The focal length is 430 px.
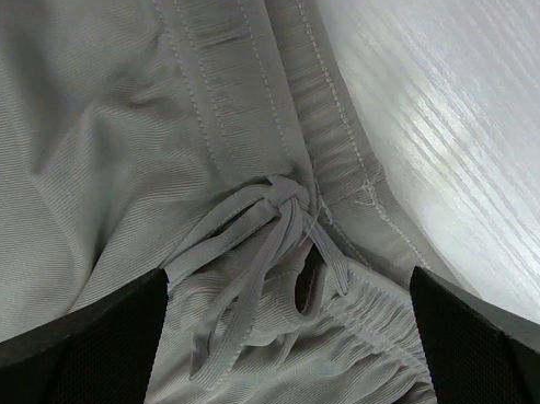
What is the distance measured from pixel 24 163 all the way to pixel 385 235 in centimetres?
14.2

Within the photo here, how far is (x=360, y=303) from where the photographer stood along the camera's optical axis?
0.177 meters

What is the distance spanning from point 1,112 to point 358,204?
144 mm

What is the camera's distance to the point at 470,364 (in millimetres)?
98

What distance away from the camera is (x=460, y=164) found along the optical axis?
16.5cm

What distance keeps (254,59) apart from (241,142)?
0.029 meters

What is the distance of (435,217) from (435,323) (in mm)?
62

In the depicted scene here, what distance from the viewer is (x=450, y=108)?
6.18 inches

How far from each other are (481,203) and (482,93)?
0.145 ft

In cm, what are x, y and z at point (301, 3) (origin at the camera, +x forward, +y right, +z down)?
(14.0, 1.0, -6.4)

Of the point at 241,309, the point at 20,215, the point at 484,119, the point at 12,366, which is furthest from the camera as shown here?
the point at 20,215

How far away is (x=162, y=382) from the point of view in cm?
21.4

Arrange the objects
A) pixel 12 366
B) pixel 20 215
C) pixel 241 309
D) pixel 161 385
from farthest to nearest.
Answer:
pixel 161 385 → pixel 20 215 → pixel 241 309 → pixel 12 366

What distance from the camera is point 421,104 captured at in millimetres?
158

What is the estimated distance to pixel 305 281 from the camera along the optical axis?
0.538 feet

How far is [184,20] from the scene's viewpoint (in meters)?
0.148

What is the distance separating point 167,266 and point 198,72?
0.080 m

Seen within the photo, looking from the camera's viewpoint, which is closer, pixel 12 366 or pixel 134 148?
pixel 12 366

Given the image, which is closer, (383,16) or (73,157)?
(383,16)

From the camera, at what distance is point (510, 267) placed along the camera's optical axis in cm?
18.0

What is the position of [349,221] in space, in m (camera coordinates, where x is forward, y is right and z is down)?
(0.166, 0.031, 0.008)

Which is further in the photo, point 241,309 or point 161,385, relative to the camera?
point 161,385

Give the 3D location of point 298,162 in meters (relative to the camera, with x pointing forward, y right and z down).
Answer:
(0.158, 0.011, -0.014)
